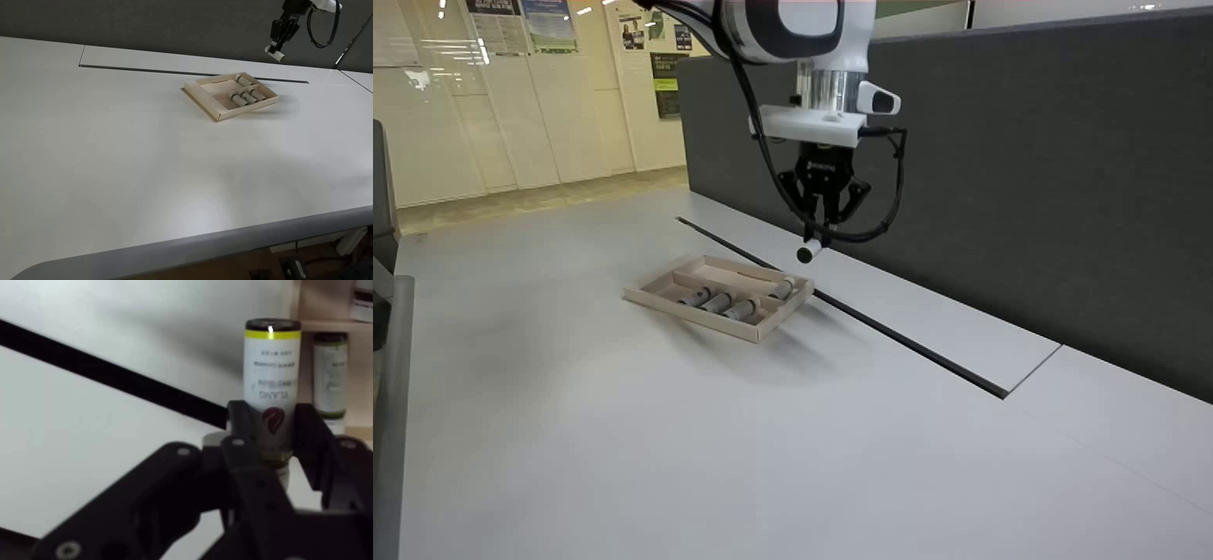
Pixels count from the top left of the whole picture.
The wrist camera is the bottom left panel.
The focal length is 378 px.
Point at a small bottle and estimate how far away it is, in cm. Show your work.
Location: (271, 367)
Endpoints: (244, 392), (297, 395)
Span in the image = √((297 − 244)² + (395 − 392)²) = 53 px
Actual span ≈ 2.3 cm
Distance from the camera = focal length × actual span / span in the image = 378 × 2.3 / 53 = 16.4 cm
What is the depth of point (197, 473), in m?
0.118
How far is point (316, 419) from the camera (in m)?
0.150
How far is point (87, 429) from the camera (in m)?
0.304
